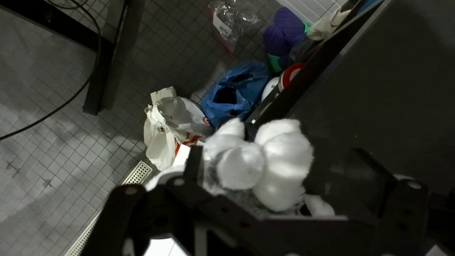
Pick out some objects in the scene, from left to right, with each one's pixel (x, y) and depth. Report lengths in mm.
1. white plastic bag: [172, 121]; 940 mm
2. clear plastic bag: [230, 18]; 1115 mm
3. blue plastic bag: [237, 93]; 1042 mm
4. beige cloth: [322, 29]; 778 mm

